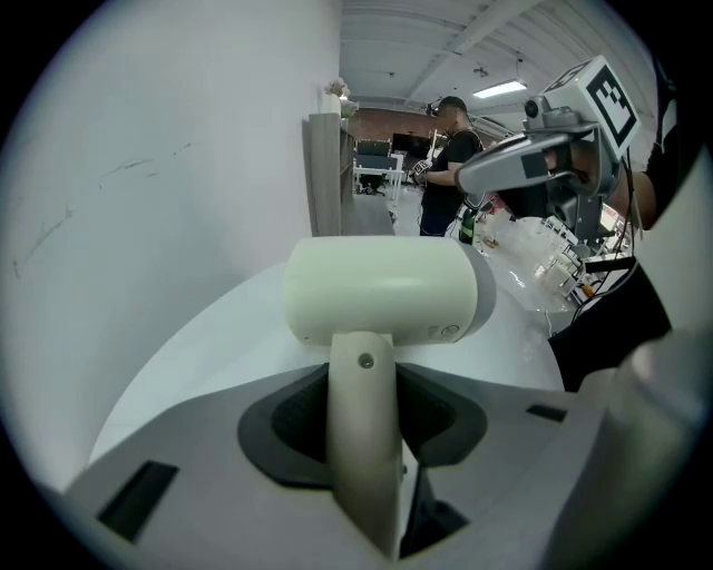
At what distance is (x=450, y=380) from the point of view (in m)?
0.066

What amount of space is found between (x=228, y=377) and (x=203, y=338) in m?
0.057

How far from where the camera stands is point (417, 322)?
0.284 feet

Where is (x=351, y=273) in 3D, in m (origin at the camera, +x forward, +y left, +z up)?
(0.085, 0.003, 0.005)

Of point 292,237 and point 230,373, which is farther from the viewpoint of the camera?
point 292,237

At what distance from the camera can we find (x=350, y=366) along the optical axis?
0.247ft

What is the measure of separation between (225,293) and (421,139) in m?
4.861

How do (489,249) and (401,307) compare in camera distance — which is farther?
(489,249)

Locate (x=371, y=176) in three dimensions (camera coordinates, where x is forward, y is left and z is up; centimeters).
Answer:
(318.3, -31.6, 223.3)

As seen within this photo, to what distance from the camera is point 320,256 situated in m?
0.089

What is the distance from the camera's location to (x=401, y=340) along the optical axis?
0.094 meters

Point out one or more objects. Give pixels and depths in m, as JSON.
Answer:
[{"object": "handle", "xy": [363, 433], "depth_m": 0.063}, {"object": "barrel", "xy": [384, 292], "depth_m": 0.083}]

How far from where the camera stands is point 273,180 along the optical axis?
450mm

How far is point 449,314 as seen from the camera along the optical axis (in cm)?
8.5

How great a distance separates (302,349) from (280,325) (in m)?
0.035

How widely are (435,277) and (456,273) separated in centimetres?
1.4

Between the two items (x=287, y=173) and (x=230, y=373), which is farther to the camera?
(x=287, y=173)

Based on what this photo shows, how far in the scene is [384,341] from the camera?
85 millimetres
